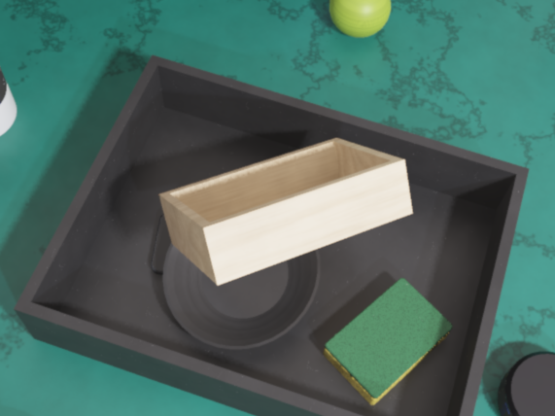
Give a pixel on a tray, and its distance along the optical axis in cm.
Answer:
(287,216), 64.3 cm

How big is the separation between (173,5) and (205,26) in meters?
0.05

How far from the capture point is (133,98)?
0.81m

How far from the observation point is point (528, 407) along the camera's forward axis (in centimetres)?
71.0

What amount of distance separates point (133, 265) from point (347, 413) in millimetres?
269

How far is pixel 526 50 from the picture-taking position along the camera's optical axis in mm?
957

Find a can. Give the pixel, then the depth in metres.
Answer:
(547, 400), 0.713 metres

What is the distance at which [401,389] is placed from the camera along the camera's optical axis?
0.75 m

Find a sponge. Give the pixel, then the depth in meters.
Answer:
[387, 340], 0.743 meters

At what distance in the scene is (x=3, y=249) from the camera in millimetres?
809

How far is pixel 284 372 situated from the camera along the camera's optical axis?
29.61 inches

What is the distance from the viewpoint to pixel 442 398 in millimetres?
744

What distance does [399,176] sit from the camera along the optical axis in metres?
0.68

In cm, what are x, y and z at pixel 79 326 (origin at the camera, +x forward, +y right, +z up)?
(69.3, -17.0, -10.1)

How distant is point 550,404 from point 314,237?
0.27 metres

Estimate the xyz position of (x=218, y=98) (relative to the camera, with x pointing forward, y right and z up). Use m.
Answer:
(0.846, -0.062, 0.115)
